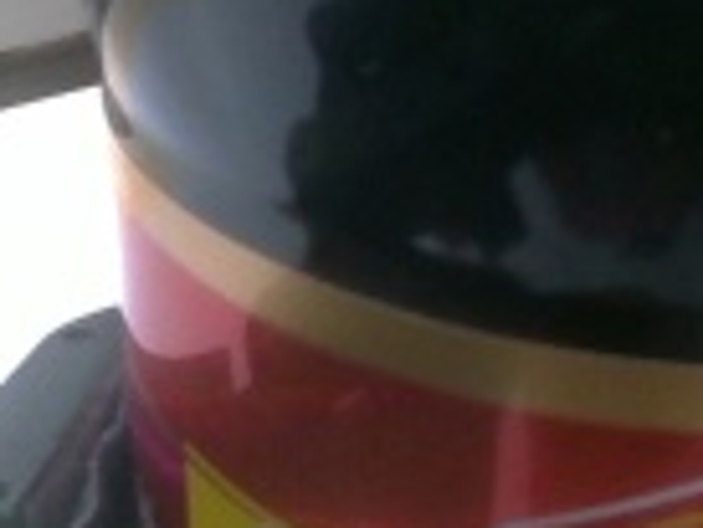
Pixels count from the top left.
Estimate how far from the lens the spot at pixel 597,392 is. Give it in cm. 4.2 cm
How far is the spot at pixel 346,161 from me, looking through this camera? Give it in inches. 1.7 in
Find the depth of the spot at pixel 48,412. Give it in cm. 8.0 cm
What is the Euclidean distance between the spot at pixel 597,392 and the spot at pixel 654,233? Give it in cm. 0.7 cm
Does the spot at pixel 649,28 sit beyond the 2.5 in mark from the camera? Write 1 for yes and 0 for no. 0
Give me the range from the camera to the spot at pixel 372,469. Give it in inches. 1.8 in
